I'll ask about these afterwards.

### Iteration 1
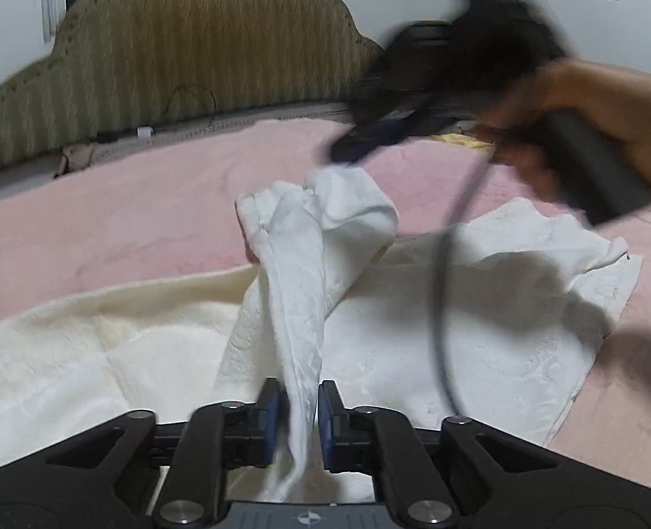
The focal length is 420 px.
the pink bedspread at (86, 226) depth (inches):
15.0
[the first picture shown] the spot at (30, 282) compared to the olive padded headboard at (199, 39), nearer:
spot at (30, 282)
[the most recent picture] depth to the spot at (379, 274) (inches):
10.0

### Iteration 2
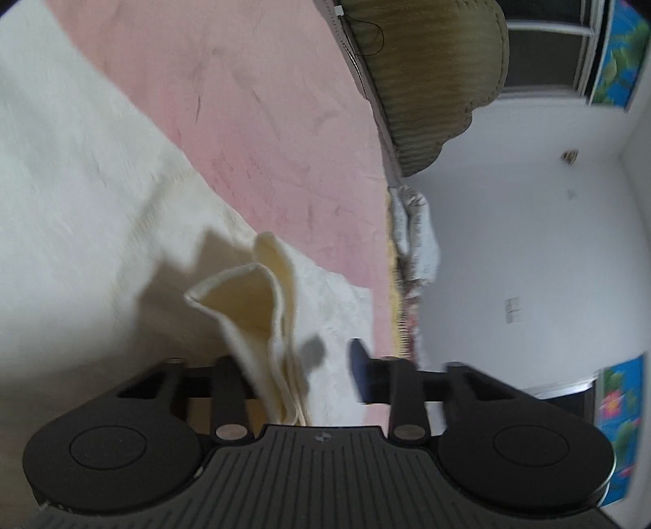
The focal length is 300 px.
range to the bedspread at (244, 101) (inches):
8.0

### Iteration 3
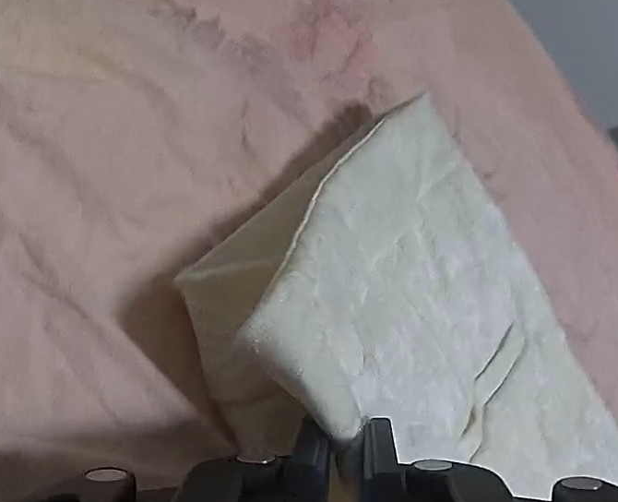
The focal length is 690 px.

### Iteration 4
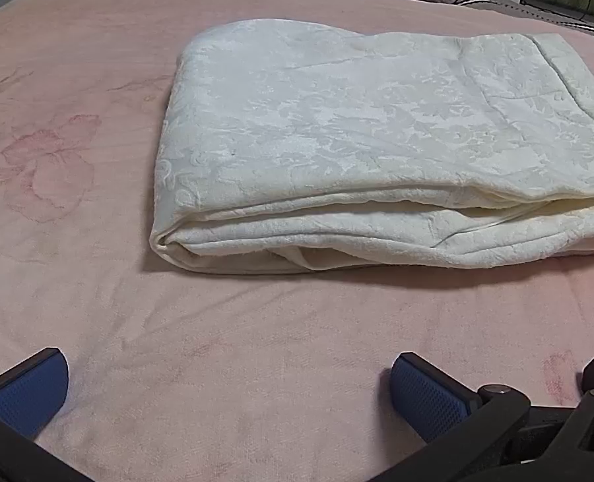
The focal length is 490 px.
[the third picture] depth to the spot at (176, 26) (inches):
9.2
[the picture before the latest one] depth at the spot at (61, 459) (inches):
5.6
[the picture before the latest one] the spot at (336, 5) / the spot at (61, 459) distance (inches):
10.2
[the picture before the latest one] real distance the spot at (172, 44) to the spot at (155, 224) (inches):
2.9
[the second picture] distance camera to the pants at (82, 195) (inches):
3.3
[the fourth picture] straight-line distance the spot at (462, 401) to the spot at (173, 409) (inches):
3.0
